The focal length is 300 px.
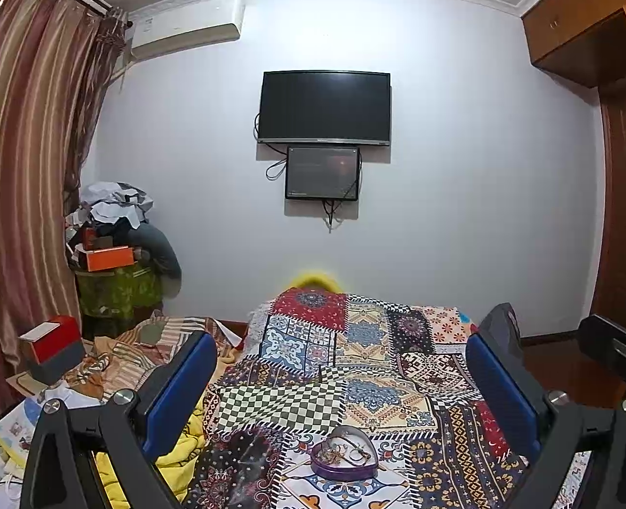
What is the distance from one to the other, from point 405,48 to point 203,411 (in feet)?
6.590

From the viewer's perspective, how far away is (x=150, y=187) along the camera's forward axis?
174.5 cm

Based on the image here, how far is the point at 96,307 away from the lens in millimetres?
1412

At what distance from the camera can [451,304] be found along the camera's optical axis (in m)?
1.718

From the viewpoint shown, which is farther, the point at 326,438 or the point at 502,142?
the point at 502,142

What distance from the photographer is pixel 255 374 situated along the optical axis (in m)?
0.706

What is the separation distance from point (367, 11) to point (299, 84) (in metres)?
0.727

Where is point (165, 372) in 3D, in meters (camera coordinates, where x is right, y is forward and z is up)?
(-0.053, 0.092, -0.042)

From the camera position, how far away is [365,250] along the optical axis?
5.592 ft

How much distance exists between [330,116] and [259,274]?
1.000m

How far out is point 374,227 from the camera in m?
1.674

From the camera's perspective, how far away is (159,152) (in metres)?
1.704

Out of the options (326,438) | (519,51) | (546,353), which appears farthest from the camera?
(546,353)

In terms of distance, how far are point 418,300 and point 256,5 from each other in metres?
2.242

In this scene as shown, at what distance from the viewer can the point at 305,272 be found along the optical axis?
176.1 centimetres

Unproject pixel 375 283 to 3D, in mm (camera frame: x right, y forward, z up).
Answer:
(366, 1737, -169)

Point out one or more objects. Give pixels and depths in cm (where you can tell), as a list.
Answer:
- patchwork cloth [380, 373]: 68.9 cm
- purple heart-shaped tin [346, 454]: 38.8 cm
- curtain [9, 178]
- yellow blanket [180, 451]
- wall TV [325, 107]: 151.3 cm

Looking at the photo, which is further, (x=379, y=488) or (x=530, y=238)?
(x=530, y=238)
